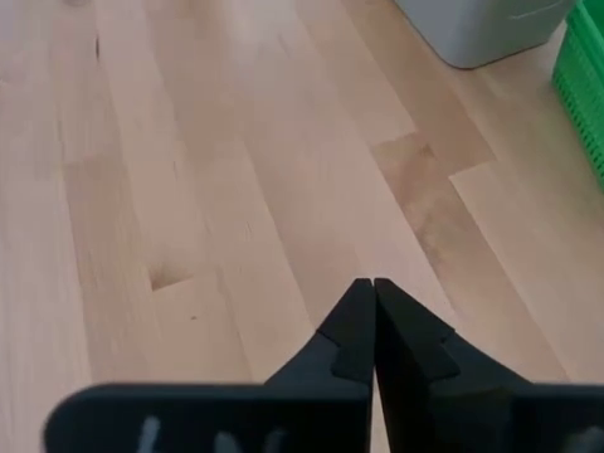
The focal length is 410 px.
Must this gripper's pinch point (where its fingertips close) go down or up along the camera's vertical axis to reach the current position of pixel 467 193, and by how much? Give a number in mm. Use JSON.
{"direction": "up", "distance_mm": 45}

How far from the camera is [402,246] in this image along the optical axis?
0.292 metres

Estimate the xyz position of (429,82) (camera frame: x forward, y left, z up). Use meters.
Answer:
(0.360, -0.116, 0.130)

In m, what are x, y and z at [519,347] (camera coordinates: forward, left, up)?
(0.256, -0.143, -0.080)

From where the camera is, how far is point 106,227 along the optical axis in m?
0.310

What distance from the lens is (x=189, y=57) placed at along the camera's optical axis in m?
0.385

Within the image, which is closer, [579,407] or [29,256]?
[579,407]

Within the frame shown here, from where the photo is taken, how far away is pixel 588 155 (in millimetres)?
313

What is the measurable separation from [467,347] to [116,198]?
0.309 m

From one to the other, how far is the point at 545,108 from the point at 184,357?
353mm

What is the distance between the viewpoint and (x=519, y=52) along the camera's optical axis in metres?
0.368

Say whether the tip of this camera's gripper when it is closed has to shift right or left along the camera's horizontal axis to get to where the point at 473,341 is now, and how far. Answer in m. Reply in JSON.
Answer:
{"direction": "right", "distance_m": 0.094}

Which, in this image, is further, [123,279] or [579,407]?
[123,279]

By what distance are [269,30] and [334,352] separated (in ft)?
1.294

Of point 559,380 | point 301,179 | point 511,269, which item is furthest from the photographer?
point 301,179

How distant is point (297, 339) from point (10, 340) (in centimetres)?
18.5

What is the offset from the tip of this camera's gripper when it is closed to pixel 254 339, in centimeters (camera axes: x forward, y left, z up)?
(16.1, 5.0, -5.5)

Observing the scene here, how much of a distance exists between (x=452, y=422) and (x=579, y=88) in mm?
360

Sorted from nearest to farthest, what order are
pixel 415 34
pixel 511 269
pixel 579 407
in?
pixel 579 407 → pixel 511 269 → pixel 415 34

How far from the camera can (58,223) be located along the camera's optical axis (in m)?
0.314

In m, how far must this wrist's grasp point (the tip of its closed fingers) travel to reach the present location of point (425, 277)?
0.187

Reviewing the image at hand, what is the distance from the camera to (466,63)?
0.357m

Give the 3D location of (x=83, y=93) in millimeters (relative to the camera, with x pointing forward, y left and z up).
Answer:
(370, 189, 116)

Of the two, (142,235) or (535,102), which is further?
(535,102)

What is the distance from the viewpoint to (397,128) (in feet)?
1.111

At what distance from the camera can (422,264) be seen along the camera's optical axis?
0.934ft

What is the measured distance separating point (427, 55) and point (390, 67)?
3.9 centimetres
